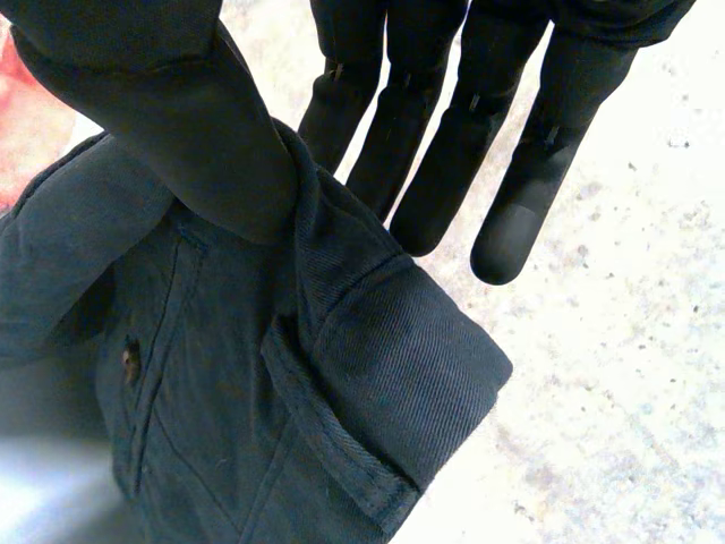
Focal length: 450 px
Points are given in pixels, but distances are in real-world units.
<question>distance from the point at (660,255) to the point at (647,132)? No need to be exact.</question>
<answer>About 6 inches apart.</answer>
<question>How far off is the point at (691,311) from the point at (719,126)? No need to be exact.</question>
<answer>9 inches</answer>
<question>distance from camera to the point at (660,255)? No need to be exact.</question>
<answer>About 21 inches.</answer>
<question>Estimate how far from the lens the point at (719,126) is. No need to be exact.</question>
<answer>About 21 inches.</answer>
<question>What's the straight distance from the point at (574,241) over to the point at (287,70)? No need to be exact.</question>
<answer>Around 22 inches, point to point.</answer>
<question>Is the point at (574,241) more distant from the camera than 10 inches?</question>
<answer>Yep</answer>
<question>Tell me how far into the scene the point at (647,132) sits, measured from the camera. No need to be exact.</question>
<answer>Depth: 22 inches.</answer>
